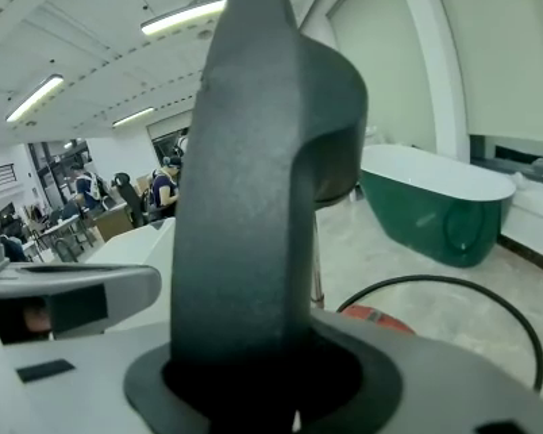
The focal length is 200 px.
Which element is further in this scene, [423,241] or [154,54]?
[154,54]

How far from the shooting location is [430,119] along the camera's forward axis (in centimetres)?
148.8

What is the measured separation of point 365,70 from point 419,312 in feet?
8.513

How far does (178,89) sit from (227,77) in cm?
568.3

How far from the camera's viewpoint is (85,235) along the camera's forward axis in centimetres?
361.9

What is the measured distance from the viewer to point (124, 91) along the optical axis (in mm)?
3157

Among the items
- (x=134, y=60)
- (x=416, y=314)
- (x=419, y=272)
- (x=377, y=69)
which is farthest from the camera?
(x=134, y=60)

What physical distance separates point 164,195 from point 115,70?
2.537m

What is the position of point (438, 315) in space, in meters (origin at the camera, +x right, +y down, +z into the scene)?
(0.870, 0.530, 0.846)

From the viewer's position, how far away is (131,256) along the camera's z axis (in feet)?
3.937

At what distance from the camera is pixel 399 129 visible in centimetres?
193.4

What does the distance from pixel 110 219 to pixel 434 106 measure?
3.511 metres

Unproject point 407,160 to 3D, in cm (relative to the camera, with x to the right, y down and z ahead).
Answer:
(120.2, -48.7, 156.7)

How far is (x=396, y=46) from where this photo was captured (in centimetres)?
143.7

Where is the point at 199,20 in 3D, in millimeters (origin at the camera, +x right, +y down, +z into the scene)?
(-999, -2682, 2009)

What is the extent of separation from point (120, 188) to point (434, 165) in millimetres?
3105

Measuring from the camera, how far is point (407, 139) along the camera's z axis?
6.152 feet

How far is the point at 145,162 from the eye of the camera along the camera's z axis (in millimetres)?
5536

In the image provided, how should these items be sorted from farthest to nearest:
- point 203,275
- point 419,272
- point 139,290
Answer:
1. point 419,272
2. point 139,290
3. point 203,275

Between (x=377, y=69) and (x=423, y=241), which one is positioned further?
(x=377, y=69)

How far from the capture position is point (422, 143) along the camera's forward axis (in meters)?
1.699

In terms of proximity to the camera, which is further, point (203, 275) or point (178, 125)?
point (178, 125)

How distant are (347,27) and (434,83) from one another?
1603mm
